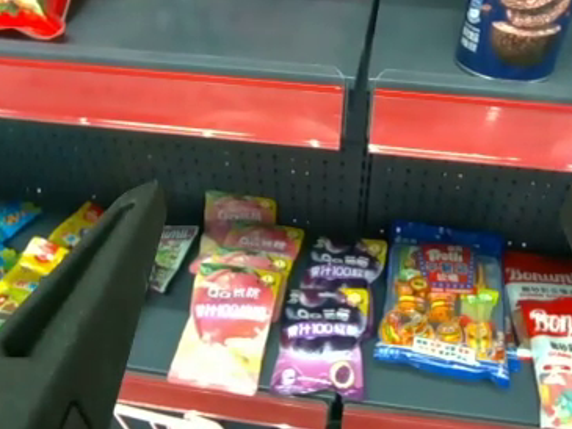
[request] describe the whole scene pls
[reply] Two levels of dark shelving with red strips along the front edges hold packaged snacks. The lower shelf has several groups of bright candy bags in front of a perforated back panel, while the upper one has just a couple of items in view. Dark gripper parts intrude at the sides of the frame.
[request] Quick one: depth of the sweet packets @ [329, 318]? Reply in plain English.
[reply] It's 65.3cm away.
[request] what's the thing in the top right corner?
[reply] It's a dark blue canister with pictures of brown, round snacks on it.
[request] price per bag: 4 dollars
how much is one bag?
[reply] 4 dollars
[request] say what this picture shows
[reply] A store-style shelf with colorful bags of candy laid out on it, seen past dark gripper parts at the edge.
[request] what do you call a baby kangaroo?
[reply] a joey
